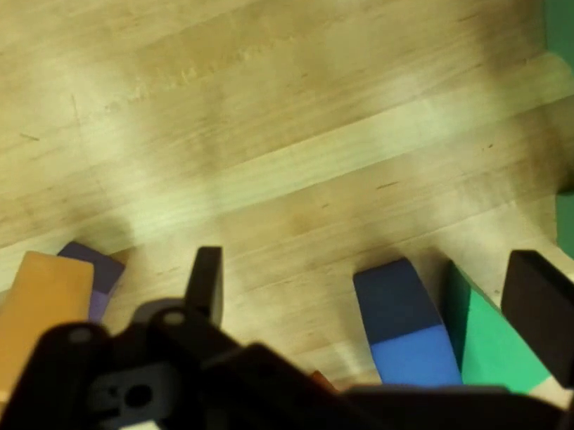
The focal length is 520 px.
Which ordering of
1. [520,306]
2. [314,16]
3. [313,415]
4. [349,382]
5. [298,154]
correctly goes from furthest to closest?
1. [349,382]
2. [298,154]
3. [314,16]
4. [520,306]
5. [313,415]

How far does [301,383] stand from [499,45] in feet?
0.816

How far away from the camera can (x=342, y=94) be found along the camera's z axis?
0.284 m

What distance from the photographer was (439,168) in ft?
0.975

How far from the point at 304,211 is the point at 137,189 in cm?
9.9

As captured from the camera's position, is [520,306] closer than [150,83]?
Yes

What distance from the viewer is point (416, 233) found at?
1.016ft

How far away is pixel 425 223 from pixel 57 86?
8.84 inches

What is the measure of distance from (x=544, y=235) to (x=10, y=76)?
12.56 inches

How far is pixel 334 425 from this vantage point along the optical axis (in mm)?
76

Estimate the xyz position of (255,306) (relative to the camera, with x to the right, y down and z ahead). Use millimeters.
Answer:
(-20, 58, 325)

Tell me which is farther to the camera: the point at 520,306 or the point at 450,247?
the point at 450,247

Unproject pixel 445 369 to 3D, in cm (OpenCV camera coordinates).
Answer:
(7.6, 7.4, 25.0)

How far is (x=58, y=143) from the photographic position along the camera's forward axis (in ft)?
0.960

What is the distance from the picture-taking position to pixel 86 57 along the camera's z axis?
0.278 metres

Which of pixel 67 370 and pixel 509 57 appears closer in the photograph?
pixel 67 370

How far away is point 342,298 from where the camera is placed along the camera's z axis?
32.3 cm

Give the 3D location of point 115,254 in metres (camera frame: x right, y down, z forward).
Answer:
(-0.106, 0.024, 0.314)

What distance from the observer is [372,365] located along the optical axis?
1.109 ft

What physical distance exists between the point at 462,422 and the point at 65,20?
27.4 centimetres

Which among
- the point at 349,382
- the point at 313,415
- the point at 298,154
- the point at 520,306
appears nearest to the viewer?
the point at 313,415

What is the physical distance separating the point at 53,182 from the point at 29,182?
15 mm

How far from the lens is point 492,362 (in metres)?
0.292
